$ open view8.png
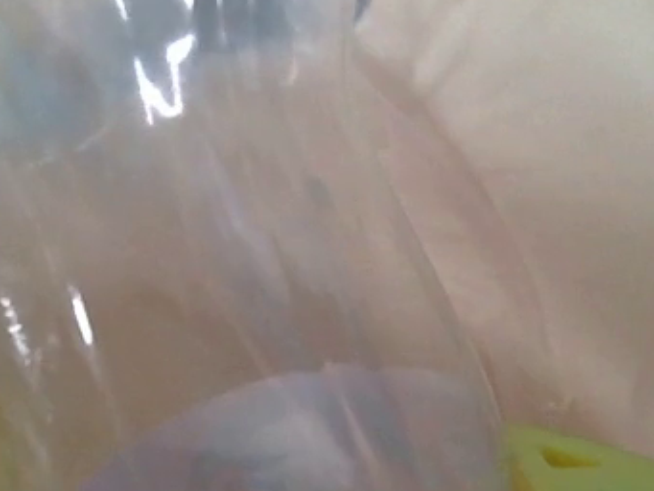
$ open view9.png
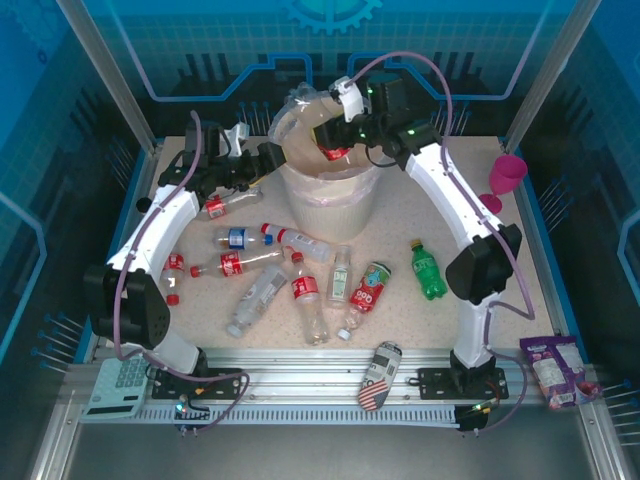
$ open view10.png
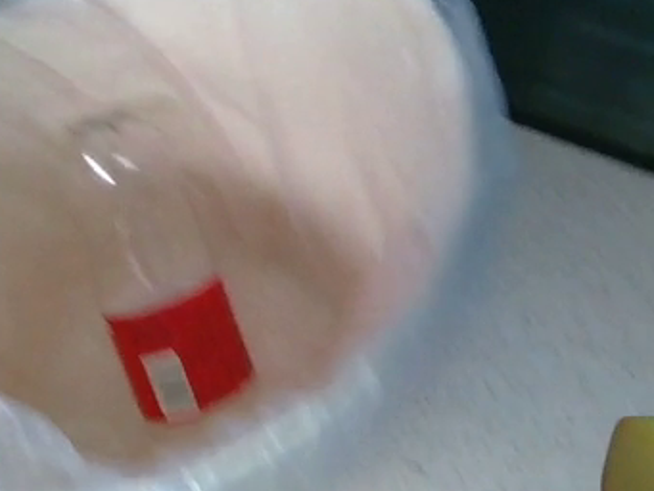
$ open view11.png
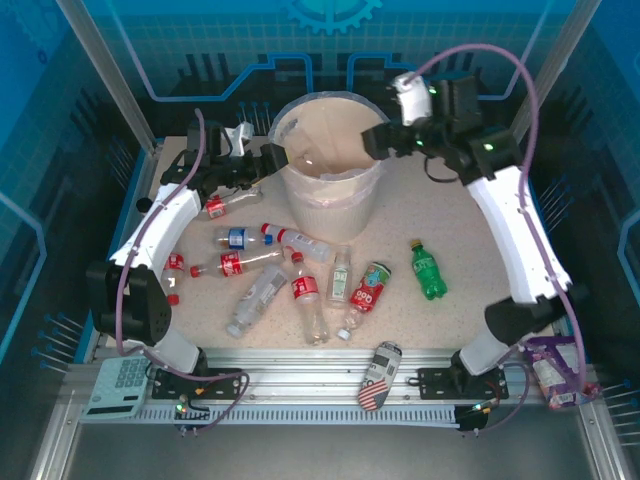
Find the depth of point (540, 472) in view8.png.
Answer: 3.1 inches
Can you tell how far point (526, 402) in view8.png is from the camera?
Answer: 11.0 inches
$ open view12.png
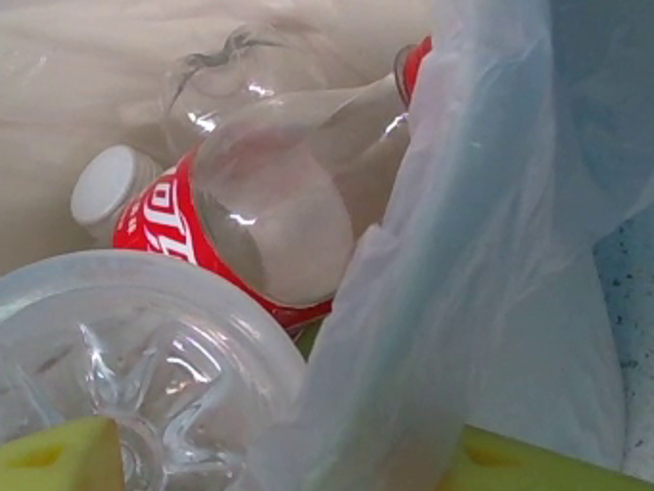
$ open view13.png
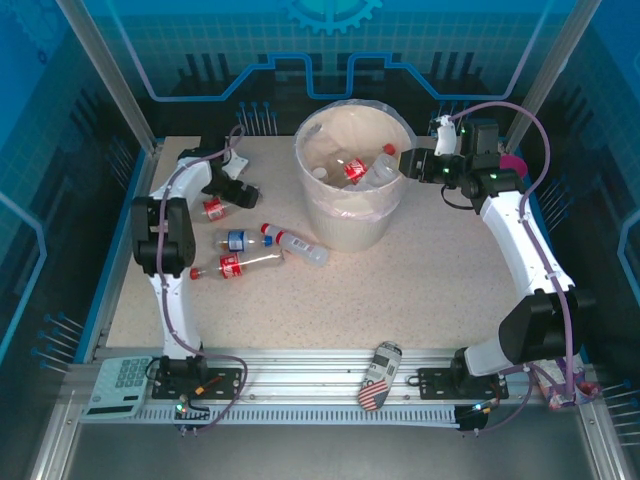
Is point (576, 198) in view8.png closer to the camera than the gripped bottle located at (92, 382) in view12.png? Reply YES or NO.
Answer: NO
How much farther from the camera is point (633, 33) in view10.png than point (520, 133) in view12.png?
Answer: 17.0 inches
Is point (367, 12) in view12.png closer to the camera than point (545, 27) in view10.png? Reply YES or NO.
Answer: YES
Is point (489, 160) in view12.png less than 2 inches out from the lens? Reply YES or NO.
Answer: NO
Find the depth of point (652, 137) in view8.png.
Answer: 6.8 inches
